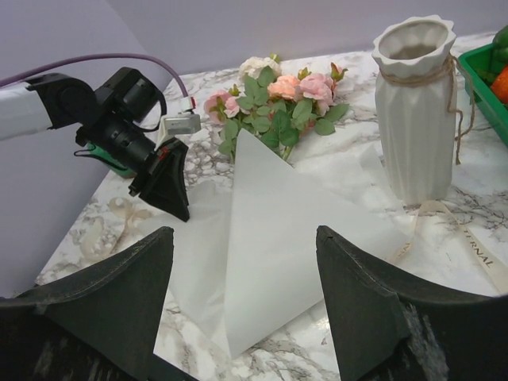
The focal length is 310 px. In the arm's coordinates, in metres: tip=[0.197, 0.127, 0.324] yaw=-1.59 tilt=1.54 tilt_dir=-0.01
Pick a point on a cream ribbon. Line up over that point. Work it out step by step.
Cream ribbon: at (494, 267)
Spot straight below the gripper: (358, 353)
Gap right in the image ~ 0.175 m
Gap up in the image ~ 0.074 m
Image right, in the arm's axes = (cos(yaw), sin(yaw)) = (cos(-1.59), sin(-1.59)) = (-0.019, -1.000)
Image up, in the arm's axes = (-sin(yaw), cos(yaw)) = (1.000, -0.019)
Move = gap right * image right + gap up * image up = 0.175 * (-0.019, -1.000) + 0.074 * (1.000, -0.019) = (0.071, -0.176) m
Target = tip + move = (0.197, 0.127) + (0.071, -0.176) = (0.268, -0.049) m
Length of the move = sqrt(0.071**2 + (-0.176)**2) = 0.190 m
Lined up before moving (within 0.02 m)? 0.190 >= 0.02, so no
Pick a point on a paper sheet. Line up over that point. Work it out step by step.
Paper sheet: at (246, 275)
Spot straight below the gripper: (358, 353)
Gap right in the image ~ -0.121 m
Gap up in the image ~ 0.098 m
Image right, in the arm's axes = (cos(yaw), sin(yaw)) = (cos(-1.59), sin(-1.59)) = (-0.019, -1.000)
Image up, in the arm's axes = (-sin(yaw), cos(yaw)) = (1.000, -0.019)
Move = gap right * image right + gap up * image up = -0.121 * (-0.019, -1.000) + 0.098 * (1.000, -0.019) = (0.100, 0.119) m
Target = tip + move = (0.197, 0.127) + (0.100, 0.119) = (0.297, 0.246) m
Length of the move = sqrt(0.100**2 + 0.119**2) = 0.155 m
Lined up before moving (within 0.02 m)? 0.155 >= 0.02, so no
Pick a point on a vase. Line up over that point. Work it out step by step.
Vase: at (411, 51)
Spot straight below the gripper: (358, 353)
Gap right in the image ~ 0.141 m
Gap up in the image ~ 0.232 m
Image right, in the arm's axes = (cos(yaw), sin(yaw)) = (cos(-1.59), sin(-1.59)) = (-0.019, -1.000)
Image up, in the arm's axes = (-sin(yaw), cos(yaw)) = (1.000, -0.019)
Move = gap right * image right + gap up * image up = 0.141 * (-0.019, -1.000) + 0.232 * (1.000, -0.019) = (0.229, -0.145) m
Target = tip + move = (0.197, 0.127) + (0.229, -0.145) = (0.426, -0.018) m
Length of the move = sqrt(0.229**2 + (-0.145)**2) = 0.271 m
Lined up before moving (within 0.02 m)? 0.271 >= 0.02, so no
